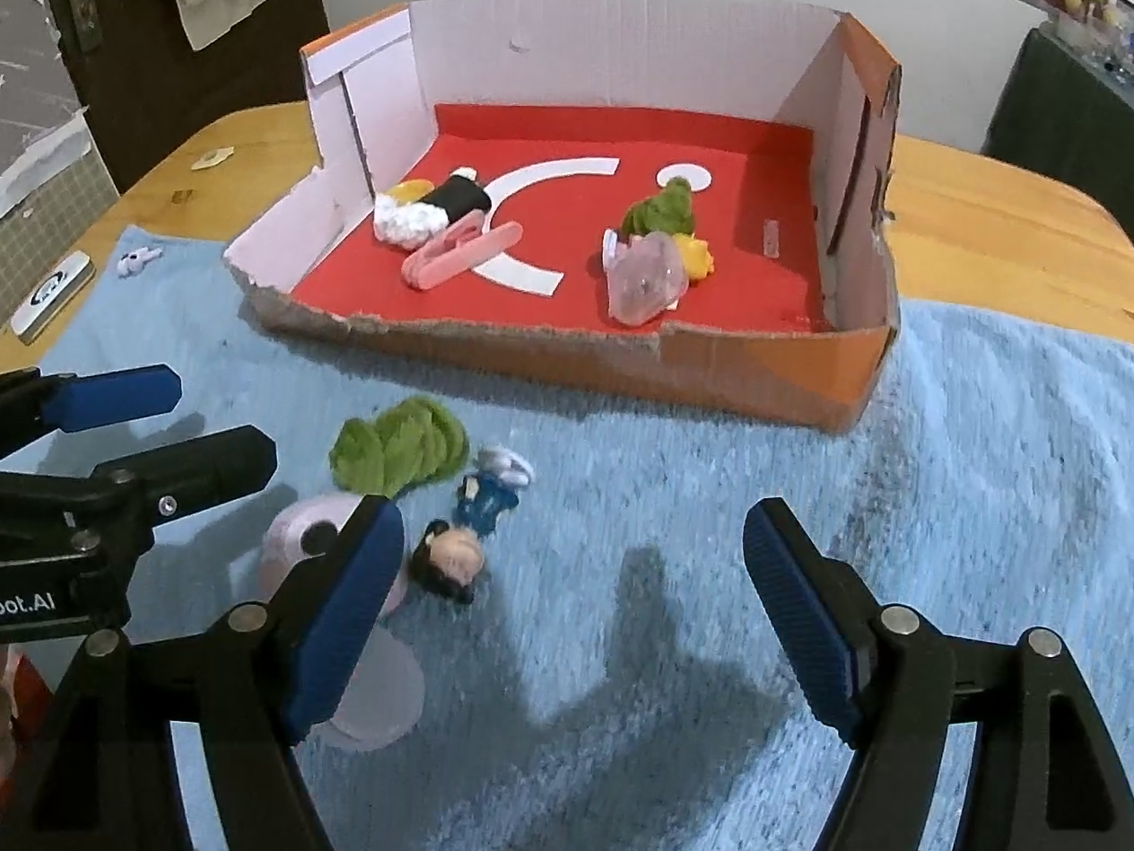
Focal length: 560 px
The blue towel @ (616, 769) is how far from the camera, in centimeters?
Estimated at 12.0 cm.
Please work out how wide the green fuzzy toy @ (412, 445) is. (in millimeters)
My estimate is 25 mm.
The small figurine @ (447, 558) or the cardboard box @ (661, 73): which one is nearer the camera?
That's the small figurine.
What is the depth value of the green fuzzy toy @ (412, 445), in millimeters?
167 mm from the camera.
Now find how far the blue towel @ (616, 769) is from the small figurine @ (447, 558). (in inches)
It's about 3.1 in.
